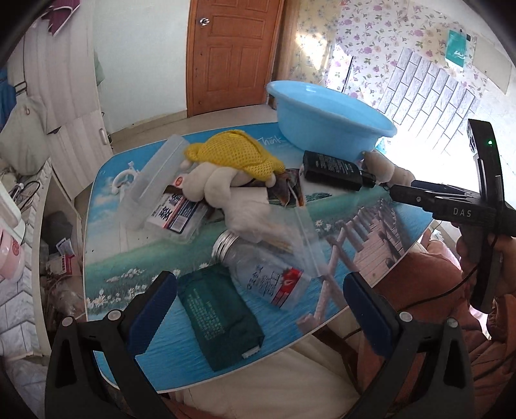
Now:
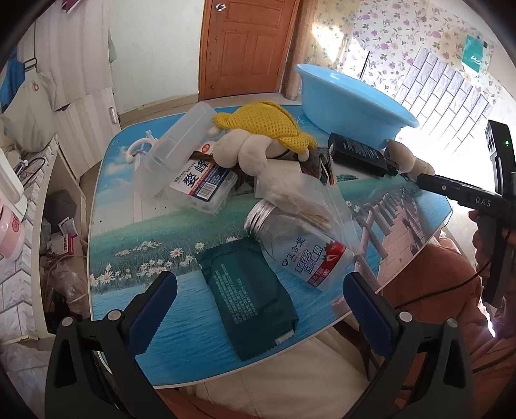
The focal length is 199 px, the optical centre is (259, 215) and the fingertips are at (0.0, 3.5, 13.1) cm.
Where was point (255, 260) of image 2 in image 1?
[223, 284]
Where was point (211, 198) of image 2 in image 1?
[182, 230]
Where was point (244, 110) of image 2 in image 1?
[211, 142]
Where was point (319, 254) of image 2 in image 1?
[277, 279]
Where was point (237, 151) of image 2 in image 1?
[203, 186]
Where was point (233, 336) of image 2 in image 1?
[205, 350]
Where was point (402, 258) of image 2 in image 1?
[376, 272]
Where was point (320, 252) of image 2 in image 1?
[277, 278]
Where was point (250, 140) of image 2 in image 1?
[215, 174]
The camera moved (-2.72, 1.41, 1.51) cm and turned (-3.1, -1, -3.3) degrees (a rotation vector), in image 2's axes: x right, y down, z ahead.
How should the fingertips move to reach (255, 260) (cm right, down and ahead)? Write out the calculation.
Same point in image 1: (223, 284)
Lens distortion: too large to triangulate
Depth by eye ≈ 14.4 cm
Right of the camera = (x - centre x) · depth / focal length = (255 - 259) · 14.4 / 199 = -0.3 cm
Down from the camera = (y - centre y) · depth / focal length = (260 - 215) · 14.4 / 199 = 3.3 cm
From the fingertips = (right, down, depth) - fingertips = (-0.3, 3.3, 14.4) - (0.0, 3.5, 13.1) = (-0.3, -0.2, 1.3) cm
Between the fingers? maybe
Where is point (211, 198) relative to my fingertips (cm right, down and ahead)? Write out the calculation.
Same point in image 1: (182, 230)
Lens distortion: too large to triangulate
Depth by eye ≈ 15.3 cm
Right of the camera = (x - centre x) · depth / focal length = (211 - 259) · 15.3 / 199 = -3.7 cm
Down from the camera = (y - centre y) · depth / focal length = (198 - 215) · 15.3 / 199 = -1.3 cm
From the fingertips = (right, down, depth) - fingertips = (-3.7, -1.3, 15.3) - (0.0, 3.5, 13.1) = (-3.7, -4.8, 2.2) cm
Between the fingers? no
